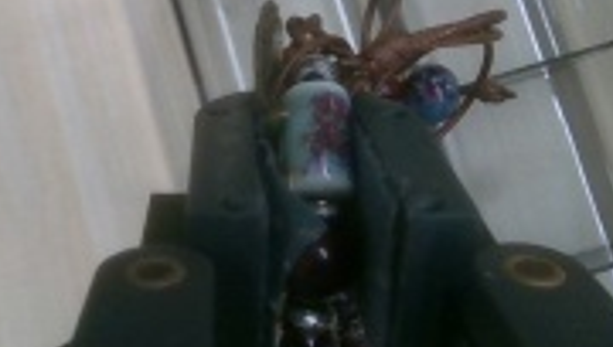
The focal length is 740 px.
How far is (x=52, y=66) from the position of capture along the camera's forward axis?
22.0 centimetres

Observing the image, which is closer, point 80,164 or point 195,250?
point 195,250

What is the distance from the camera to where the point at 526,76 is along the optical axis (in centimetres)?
23.5

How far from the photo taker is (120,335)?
0.199ft

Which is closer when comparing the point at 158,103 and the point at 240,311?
the point at 240,311

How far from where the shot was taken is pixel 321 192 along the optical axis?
9.0cm

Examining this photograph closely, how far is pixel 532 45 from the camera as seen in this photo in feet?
0.777

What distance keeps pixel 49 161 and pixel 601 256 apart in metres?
0.169

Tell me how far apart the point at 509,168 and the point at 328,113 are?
6.04 inches

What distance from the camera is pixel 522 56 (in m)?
0.236

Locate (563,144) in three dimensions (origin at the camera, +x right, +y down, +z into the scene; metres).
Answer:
(0.078, -0.010, 0.237)

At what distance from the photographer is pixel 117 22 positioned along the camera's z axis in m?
0.223

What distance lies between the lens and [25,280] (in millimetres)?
218

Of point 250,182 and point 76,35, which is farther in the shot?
point 76,35

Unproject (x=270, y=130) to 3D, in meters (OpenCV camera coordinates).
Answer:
(-0.005, -0.006, 0.094)

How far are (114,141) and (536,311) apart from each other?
176 mm

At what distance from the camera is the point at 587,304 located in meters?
0.067

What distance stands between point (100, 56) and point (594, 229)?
0.525ft

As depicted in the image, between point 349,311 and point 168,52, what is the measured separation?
15.1cm

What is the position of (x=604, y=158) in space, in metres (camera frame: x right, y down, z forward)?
(0.091, -0.005, 0.238)
